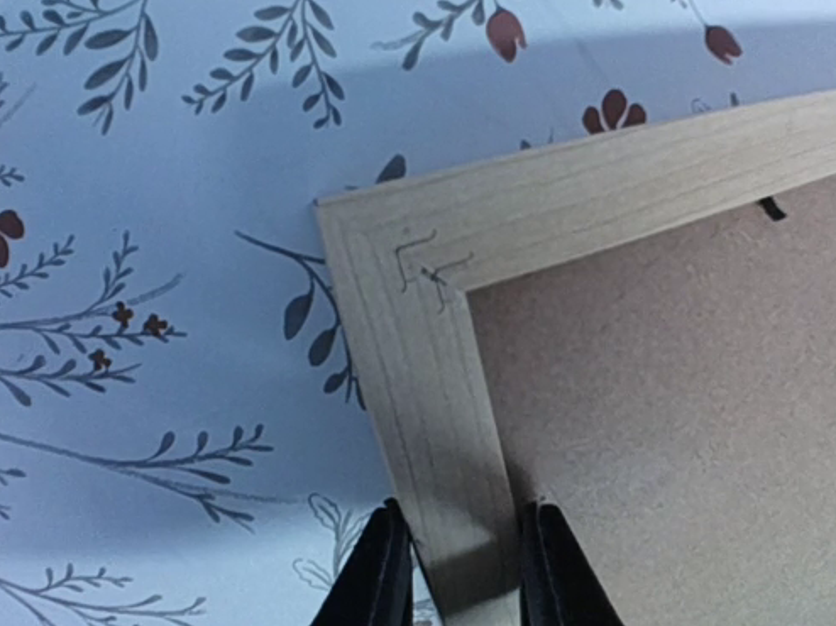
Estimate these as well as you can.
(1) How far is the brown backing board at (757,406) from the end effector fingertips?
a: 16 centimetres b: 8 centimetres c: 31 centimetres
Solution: b
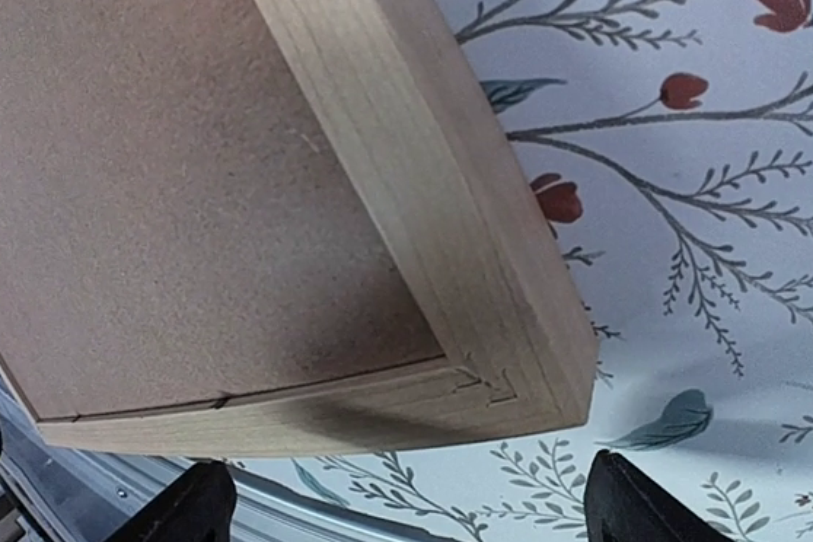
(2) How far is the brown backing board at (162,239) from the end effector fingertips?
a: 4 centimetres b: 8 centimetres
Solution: b
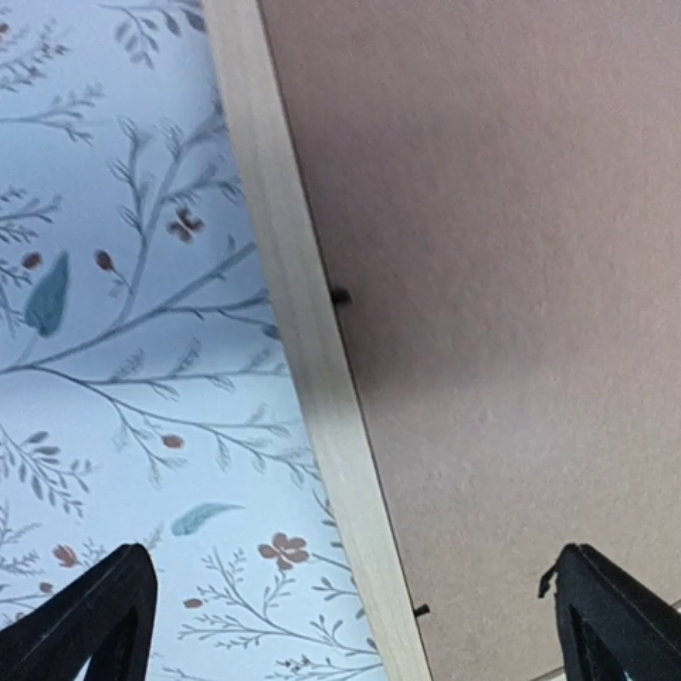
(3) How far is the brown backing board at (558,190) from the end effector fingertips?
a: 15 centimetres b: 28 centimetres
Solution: a
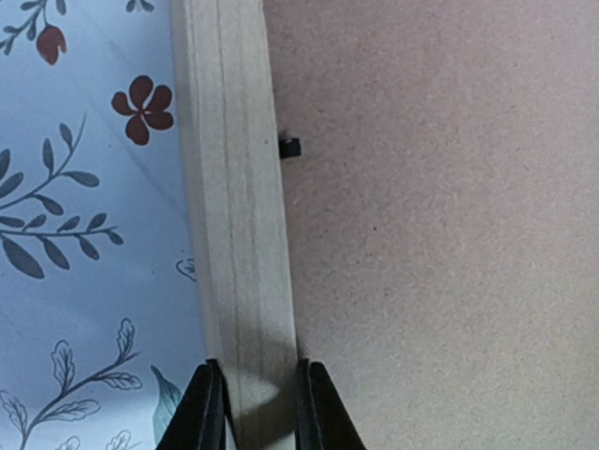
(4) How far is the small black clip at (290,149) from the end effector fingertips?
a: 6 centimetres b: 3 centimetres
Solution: a
